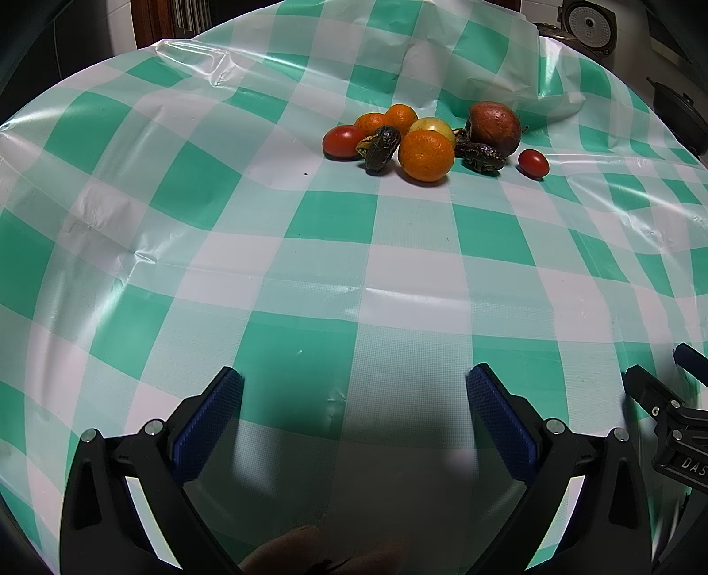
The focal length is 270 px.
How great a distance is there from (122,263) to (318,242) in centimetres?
14.4

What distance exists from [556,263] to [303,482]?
0.207 metres

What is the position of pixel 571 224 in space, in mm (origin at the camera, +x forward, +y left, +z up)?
(191, -202, 65)

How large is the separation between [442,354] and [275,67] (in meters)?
0.339

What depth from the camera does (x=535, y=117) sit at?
0.839 ft

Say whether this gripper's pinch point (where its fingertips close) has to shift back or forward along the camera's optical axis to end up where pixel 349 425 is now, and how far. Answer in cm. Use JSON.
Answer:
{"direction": "back", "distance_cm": 2.5}

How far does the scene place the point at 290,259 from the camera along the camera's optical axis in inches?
6.34

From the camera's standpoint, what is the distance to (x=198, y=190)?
0.565ft

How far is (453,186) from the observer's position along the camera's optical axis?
213 mm

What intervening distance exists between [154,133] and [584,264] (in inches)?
13.55

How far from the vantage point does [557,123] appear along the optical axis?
25.1 cm

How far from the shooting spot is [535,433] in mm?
60

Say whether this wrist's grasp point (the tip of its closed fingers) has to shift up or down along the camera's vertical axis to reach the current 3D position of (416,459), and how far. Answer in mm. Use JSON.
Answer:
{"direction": "down", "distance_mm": 34}

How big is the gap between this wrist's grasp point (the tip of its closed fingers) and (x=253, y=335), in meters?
0.054

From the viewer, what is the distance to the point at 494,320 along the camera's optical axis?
0.440 feet

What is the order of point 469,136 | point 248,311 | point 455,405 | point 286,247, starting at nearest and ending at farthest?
1. point 455,405
2. point 248,311
3. point 286,247
4. point 469,136

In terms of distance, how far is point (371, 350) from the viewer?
126mm

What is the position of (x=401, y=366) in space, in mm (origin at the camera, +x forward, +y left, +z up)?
(121, -21, -33)

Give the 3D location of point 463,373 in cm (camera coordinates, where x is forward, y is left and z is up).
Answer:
(11.8, -5.1, -3.7)

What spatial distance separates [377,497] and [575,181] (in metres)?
0.371

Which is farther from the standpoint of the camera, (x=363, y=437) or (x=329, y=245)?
(x=329, y=245)

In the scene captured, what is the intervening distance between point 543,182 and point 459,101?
0.147 metres

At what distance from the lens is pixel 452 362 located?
12.1 centimetres

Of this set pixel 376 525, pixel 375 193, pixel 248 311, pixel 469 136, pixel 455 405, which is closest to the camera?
pixel 376 525

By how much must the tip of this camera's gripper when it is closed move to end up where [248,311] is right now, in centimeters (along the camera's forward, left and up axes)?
(0.8, 5.8, 2.5)

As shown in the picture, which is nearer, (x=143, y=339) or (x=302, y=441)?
(x=302, y=441)
